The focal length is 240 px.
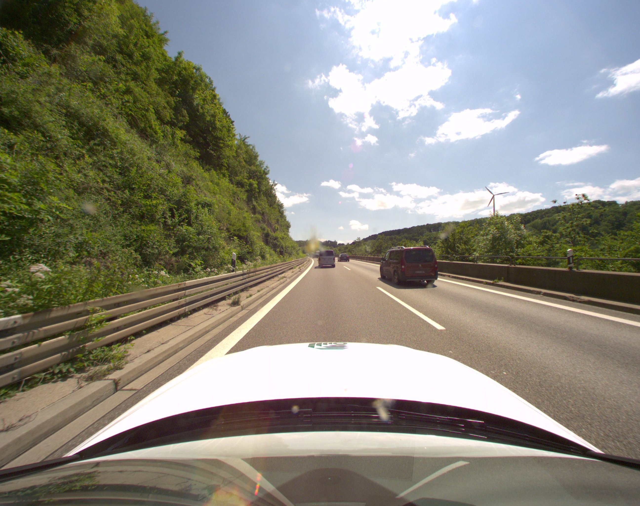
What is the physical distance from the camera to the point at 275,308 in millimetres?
6829

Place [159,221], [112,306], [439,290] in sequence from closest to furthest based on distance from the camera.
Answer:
1. [112,306]
2. [159,221]
3. [439,290]

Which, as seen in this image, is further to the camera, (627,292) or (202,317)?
(627,292)

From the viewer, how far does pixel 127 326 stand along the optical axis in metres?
3.78

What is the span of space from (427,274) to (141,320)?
9673mm

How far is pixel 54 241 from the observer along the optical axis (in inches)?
177

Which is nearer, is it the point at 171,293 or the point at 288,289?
the point at 171,293

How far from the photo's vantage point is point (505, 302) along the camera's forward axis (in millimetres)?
6978

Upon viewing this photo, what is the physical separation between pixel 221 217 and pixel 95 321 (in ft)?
43.2

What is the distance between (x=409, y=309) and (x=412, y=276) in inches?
166

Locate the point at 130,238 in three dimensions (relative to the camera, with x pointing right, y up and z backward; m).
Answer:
(-5.71, 0.37, -7.06)

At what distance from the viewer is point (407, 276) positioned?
403 inches

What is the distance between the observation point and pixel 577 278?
743 cm

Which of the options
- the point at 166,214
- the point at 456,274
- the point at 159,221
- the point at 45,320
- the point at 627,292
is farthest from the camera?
the point at 456,274

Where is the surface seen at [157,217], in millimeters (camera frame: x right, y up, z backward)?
(-6151, 1241, -8816)

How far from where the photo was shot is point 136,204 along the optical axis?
8358 millimetres

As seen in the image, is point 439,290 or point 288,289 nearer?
point 439,290

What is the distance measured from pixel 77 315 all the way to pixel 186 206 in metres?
8.16

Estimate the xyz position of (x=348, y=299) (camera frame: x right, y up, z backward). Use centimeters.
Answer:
(79, -155, -791)

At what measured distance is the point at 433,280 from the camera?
33.3ft

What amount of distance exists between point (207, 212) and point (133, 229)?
465 cm

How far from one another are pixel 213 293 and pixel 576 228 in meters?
27.4

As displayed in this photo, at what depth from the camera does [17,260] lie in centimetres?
386
